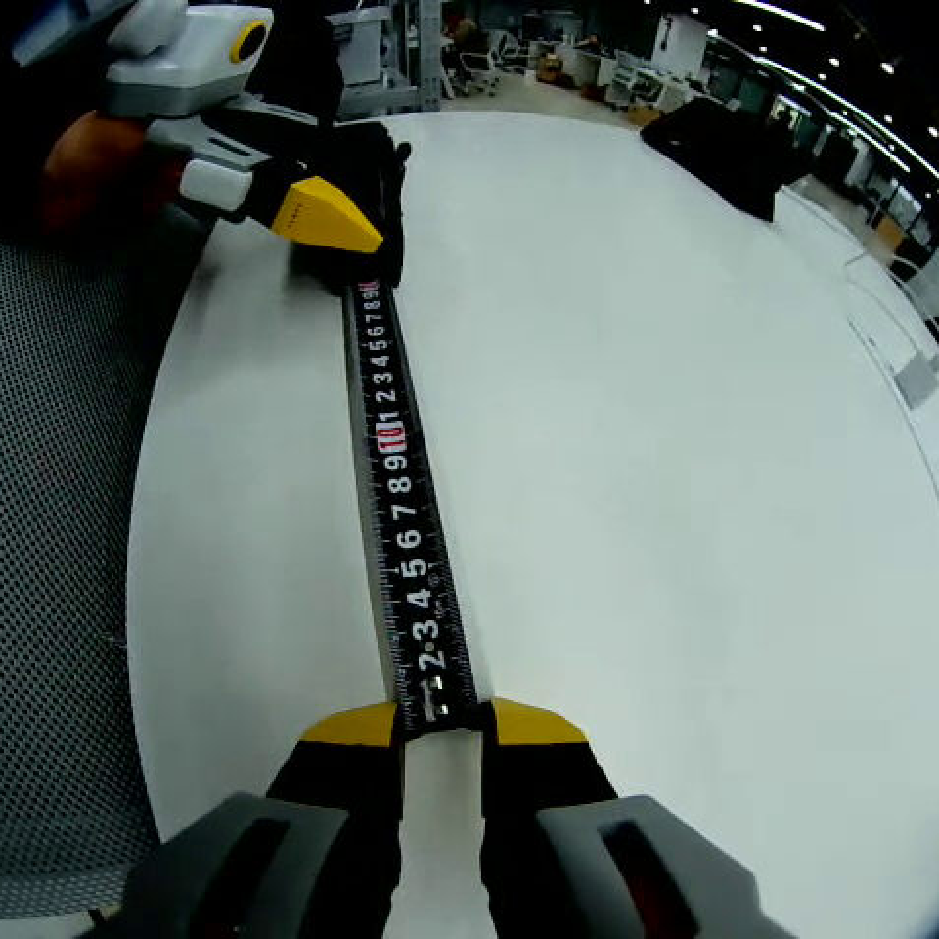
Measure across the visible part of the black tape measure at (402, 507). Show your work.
Real size ~ 2.4 cm
Edges: (364, 515), (435, 501)
Apparent size = sqrt((435 - 364)**2 + (515 - 501)**2) = 72 px
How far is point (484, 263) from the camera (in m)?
0.210
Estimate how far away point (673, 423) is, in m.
0.169
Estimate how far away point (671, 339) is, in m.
0.192
